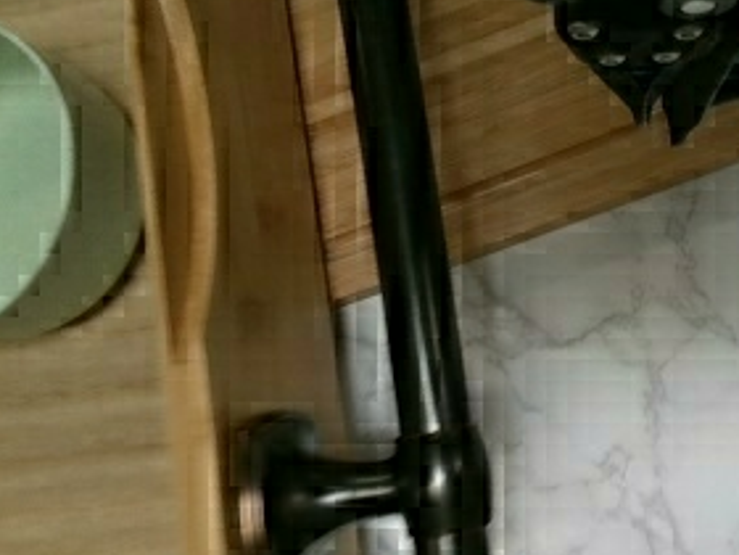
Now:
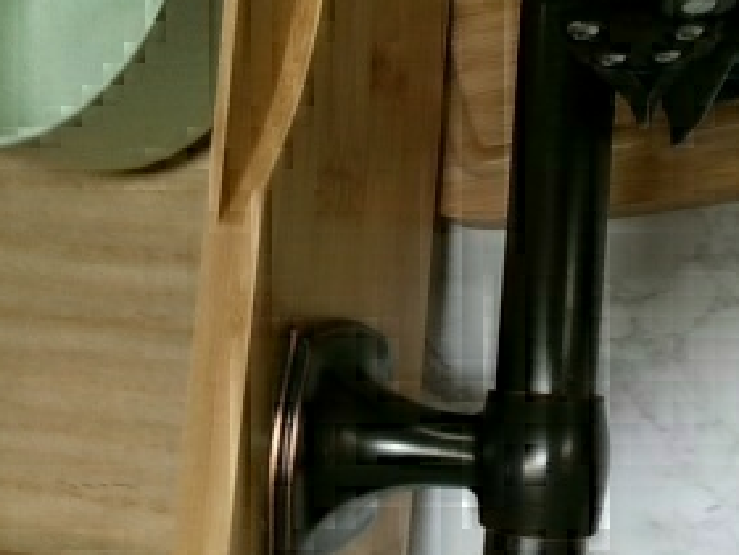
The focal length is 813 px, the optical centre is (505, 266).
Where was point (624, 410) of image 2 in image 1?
hidden
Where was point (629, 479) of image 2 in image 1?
hidden
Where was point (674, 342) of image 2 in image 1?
hidden
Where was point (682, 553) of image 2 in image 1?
hidden
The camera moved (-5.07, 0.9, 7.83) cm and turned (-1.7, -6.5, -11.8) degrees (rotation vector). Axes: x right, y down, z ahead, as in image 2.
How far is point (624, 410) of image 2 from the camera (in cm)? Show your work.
In image 1: hidden, so can't triangulate
Estimated depth ≈ 25.1 cm
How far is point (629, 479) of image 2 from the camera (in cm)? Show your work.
In image 1: hidden, so can't triangulate
Estimated depth ≈ 24.9 cm
